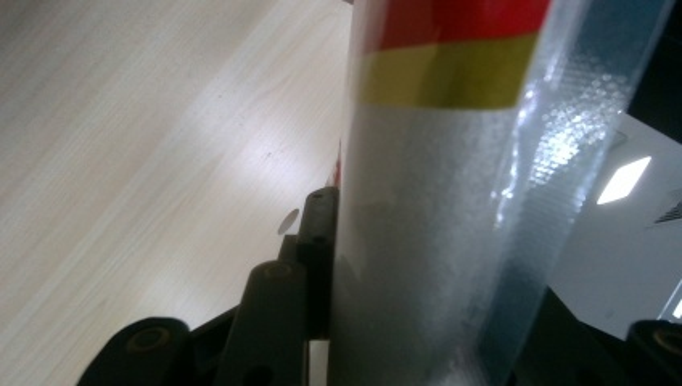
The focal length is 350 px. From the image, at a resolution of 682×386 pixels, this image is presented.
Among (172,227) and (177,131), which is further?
(172,227)

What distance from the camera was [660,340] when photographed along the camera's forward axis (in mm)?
60

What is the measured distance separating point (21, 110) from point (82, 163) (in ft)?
0.14

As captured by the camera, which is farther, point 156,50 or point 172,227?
point 172,227

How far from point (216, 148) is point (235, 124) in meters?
0.03

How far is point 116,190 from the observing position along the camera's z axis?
0.706ft

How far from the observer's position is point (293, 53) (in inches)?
11.42

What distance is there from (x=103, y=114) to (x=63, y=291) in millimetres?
130

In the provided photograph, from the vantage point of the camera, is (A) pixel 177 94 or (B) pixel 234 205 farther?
(B) pixel 234 205

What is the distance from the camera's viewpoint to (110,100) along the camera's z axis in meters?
0.18

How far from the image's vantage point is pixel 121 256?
256 mm

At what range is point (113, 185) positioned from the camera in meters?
0.21

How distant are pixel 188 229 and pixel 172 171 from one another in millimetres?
81

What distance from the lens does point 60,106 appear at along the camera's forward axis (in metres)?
0.16

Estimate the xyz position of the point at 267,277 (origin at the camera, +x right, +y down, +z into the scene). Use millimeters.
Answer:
(-15, 18, 73)

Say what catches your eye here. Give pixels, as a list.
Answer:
- bag [435, 242]

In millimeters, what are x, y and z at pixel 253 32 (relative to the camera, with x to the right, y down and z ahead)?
(-59, -108, 235)

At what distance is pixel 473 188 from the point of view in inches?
2.17
